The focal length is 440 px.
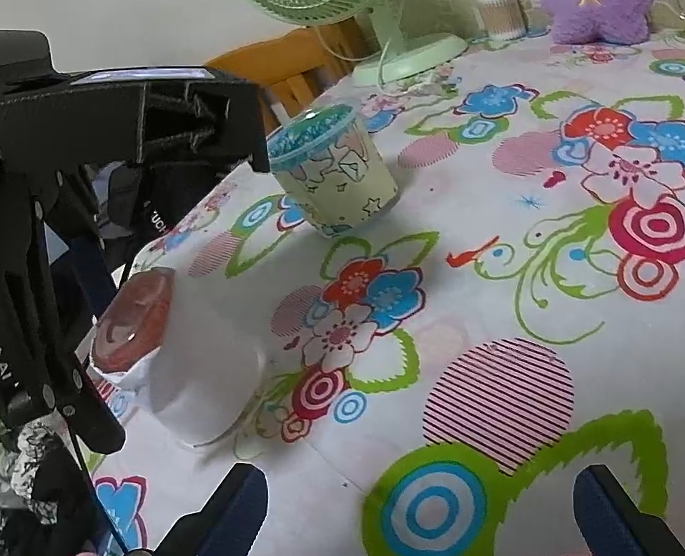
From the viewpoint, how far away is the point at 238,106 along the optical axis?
12.5cm

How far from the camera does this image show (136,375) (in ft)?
0.58

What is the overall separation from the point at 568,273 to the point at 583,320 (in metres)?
0.03

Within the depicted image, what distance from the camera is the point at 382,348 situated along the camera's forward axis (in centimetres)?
20.3

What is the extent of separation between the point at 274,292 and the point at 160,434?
115mm

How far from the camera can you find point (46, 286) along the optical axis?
134mm

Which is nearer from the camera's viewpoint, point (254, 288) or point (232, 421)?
point (232, 421)

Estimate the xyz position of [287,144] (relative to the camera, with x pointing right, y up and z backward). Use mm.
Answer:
(-42, 97, -306)

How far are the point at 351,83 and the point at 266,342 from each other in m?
0.49

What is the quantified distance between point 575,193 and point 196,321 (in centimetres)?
21.1

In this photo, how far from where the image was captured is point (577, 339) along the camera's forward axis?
0.16 meters

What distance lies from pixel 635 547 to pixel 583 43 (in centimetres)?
54.8

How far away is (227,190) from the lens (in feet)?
1.63

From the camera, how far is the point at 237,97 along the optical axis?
0.406 ft

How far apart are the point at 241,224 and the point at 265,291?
0.13 metres

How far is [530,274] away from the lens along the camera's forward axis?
0.636 ft

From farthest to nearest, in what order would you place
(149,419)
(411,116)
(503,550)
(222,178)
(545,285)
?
(222,178)
(411,116)
(149,419)
(545,285)
(503,550)

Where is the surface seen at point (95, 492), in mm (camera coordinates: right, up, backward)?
(-169, -128, -230)

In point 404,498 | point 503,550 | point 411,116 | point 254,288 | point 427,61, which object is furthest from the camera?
point 427,61

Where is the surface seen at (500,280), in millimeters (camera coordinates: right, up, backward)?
(74, 0, -200)

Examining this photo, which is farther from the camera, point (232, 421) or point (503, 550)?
point (232, 421)

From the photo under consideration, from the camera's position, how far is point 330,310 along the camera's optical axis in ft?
0.80
